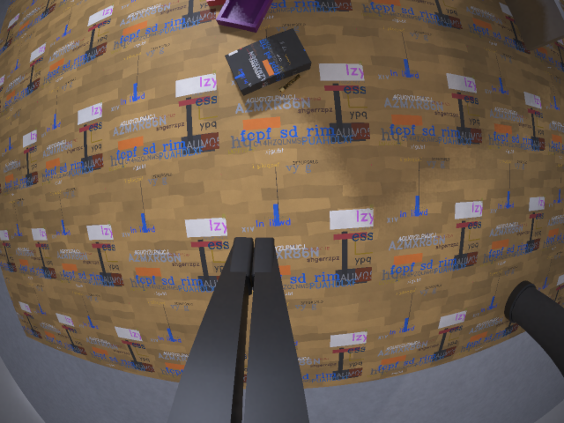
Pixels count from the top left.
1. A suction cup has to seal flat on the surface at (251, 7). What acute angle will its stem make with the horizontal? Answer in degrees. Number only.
90
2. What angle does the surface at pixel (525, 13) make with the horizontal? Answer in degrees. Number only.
90
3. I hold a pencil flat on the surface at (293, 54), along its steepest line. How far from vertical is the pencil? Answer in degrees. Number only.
90
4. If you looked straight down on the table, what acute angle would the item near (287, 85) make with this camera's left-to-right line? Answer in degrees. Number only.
42
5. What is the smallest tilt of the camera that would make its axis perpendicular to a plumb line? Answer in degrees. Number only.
80
